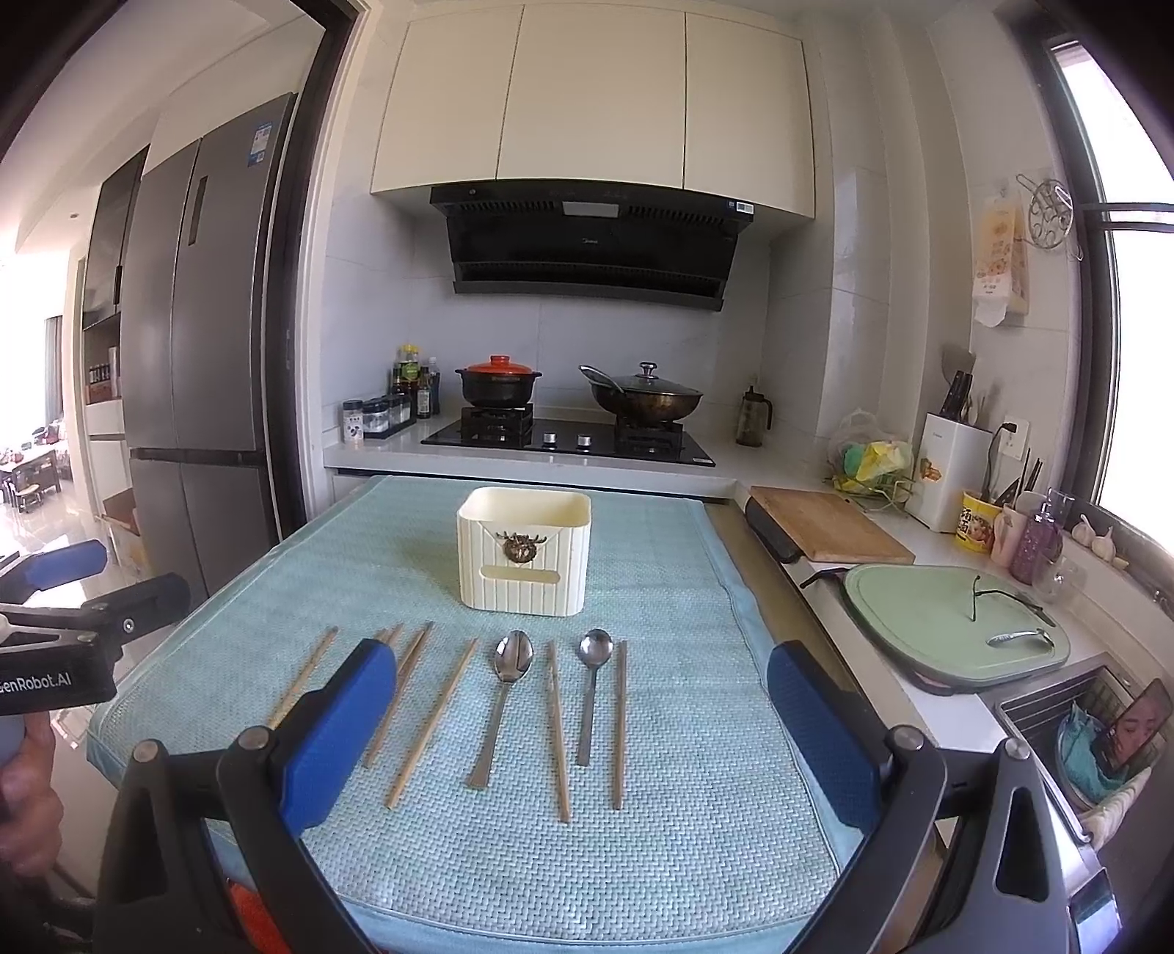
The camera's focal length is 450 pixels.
Teleop here, how wide is the cream utensil holder near (523, 541) so I can set the jaws in centimetres?
15.5 cm.

Report the depth value at the red lid near (499, 362). Use centimetres.
121.1 cm.

What is the depth value of the fridge near (202, 478) in centimetres?
100.0 cm.

